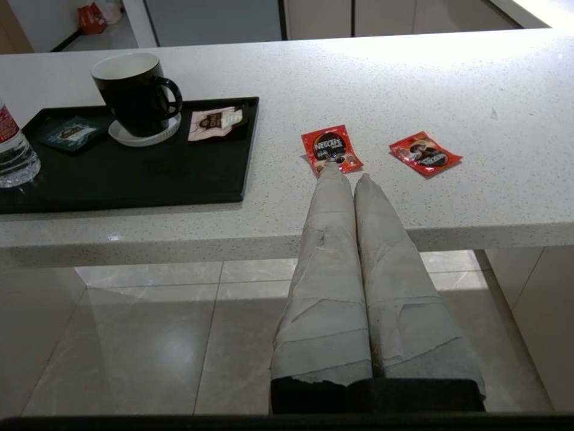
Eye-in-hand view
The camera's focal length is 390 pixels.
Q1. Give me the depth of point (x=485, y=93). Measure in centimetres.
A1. I'd say 61.7 centimetres.

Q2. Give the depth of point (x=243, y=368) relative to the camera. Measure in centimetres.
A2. 121.9 centimetres.

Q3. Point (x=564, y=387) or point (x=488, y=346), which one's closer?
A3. Point (x=564, y=387) is closest.

